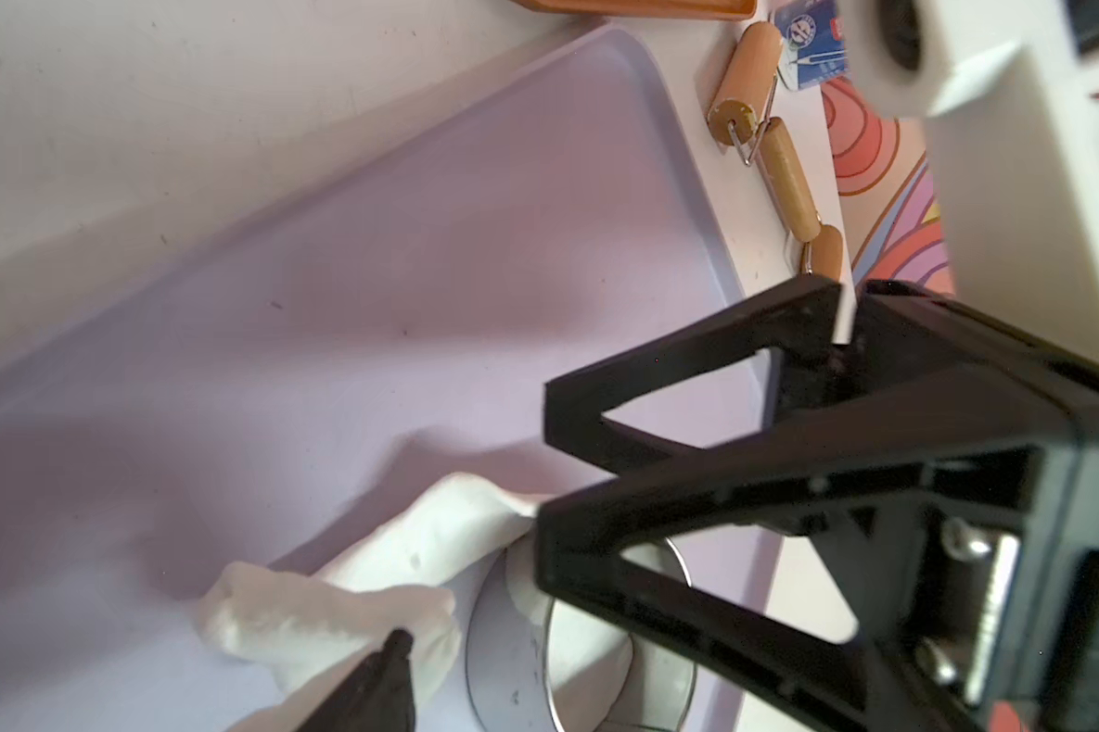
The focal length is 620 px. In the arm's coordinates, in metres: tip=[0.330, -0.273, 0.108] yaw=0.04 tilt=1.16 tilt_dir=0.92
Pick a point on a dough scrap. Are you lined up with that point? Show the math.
Dough scrap: pixel (355, 602)
Where the gripper would land if it went straight down: (305, 644)
Error right in the picture ~ -0.005 m, ignoring height (the point only appears right of the landing spot because of the viewpoint)
Error up in the picture ~ 0.010 m
Picture right, in the arm's axes = (cos(yaw), sin(yaw)) = (cos(0.04), sin(0.04)) = (0.999, 0.040)
Picture up, in the arm's axes = (-sin(yaw), cos(yaw)) = (-0.040, 0.999)
Move = error right * picture right + error up * picture up = -0.005 * (0.999, 0.040) + 0.010 * (-0.040, 0.999) = (-0.005, 0.010) m
New position = tip + move = (0.330, -0.273) + (-0.005, 0.010) = (0.325, -0.263) m
Distance to move = sqrt((-0.005)**2 + 0.010**2) = 0.011 m
Lined up (within 0.02 m)? 0.011 < 0.02, so yes
